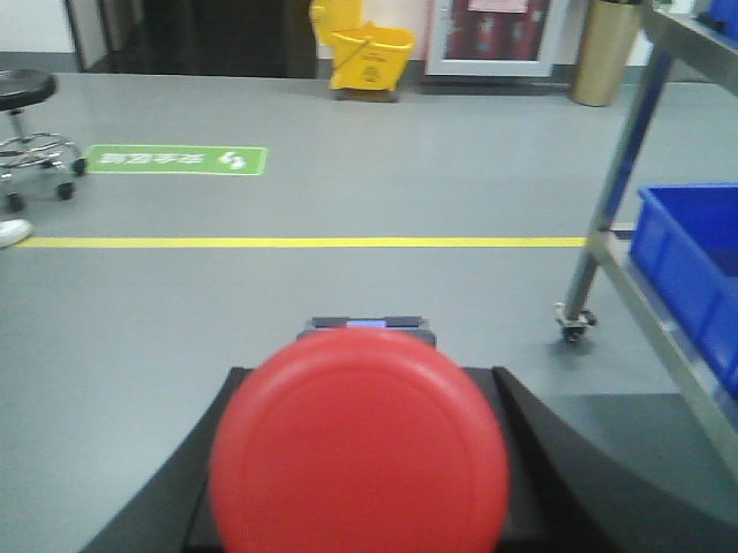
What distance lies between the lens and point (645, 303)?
116.4 centimetres

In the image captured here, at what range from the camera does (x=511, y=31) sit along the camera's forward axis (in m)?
3.060

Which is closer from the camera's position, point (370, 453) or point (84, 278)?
point (370, 453)

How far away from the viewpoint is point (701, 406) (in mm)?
990

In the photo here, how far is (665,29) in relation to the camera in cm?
107.5

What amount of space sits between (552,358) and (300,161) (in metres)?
1.404

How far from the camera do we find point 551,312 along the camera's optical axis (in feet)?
5.642

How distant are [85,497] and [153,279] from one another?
73.8 centimetres

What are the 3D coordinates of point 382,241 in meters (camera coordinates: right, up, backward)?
(0.055, 0.060, -2.003)

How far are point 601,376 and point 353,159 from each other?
141.8 cm

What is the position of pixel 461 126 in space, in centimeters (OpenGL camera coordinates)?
(47.7, 66.5, -286.4)

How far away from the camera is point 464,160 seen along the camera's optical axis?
8.335ft

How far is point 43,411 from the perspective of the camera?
53.93 inches

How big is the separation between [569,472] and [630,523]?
12mm

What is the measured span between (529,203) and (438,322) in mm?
837

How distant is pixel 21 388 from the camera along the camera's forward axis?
4.680ft

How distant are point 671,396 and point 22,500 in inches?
59.81

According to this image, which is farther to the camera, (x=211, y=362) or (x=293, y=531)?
(x=211, y=362)

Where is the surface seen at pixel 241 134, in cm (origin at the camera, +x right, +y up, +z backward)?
(-59.0, 58.8, -270.0)

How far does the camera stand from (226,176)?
2.349m

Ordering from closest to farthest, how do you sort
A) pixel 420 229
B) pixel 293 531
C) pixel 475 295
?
pixel 293 531
pixel 475 295
pixel 420 229

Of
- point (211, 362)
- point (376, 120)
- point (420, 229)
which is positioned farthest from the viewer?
point (376, 120)

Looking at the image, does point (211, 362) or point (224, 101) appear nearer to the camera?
point (211, 362)
